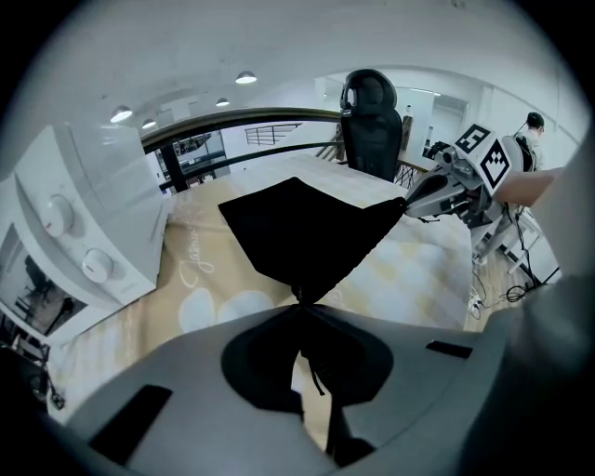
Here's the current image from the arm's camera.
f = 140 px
Q1. Roughly how far is point (412, 223) from point (377, 178) in the actual scene?
A1. 10.6 inches

Q2. Point (191, 262) and point (356, 130): which of them is farther from the lens?
A2. Point (356, 130)

Q3. Estimate the camera's range to point (269, 281).
A3. 7.1 inches

Q4. Which is further into the scene, point (365, 272) or point (188, 165)?
A4. Point (188, 165)

